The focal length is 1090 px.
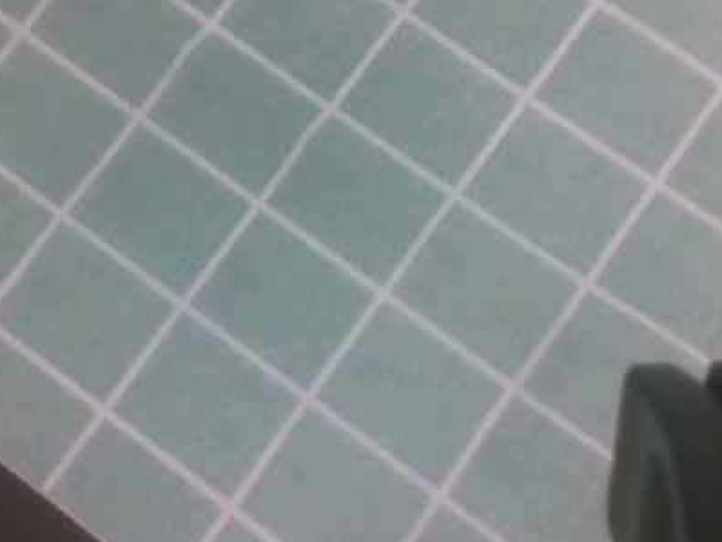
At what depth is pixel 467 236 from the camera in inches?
12.61

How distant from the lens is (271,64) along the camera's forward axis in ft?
1.074

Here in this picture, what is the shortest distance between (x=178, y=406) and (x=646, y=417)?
0.221 metres

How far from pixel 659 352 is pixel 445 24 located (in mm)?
114

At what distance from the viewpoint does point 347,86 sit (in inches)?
12.87

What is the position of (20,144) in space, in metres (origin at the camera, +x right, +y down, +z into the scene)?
(-0.101, -0.038, 0.320)

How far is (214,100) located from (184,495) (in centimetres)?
11.6

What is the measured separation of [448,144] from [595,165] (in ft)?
0.140

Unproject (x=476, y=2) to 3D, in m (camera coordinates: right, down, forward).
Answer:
(0.034, -0.081, 0.332)

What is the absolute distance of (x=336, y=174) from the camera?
0.322 metres

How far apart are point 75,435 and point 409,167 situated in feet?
0.405

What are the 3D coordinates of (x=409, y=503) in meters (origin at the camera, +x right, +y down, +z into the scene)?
(0.013, 0.064, 0.307)

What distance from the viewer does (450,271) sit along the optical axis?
1.045ft

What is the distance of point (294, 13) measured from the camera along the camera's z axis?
330mm

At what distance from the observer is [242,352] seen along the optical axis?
312 millimetres

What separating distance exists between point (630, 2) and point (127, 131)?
15.4 centimetres

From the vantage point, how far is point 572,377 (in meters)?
0.315

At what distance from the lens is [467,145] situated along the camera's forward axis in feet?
1.066
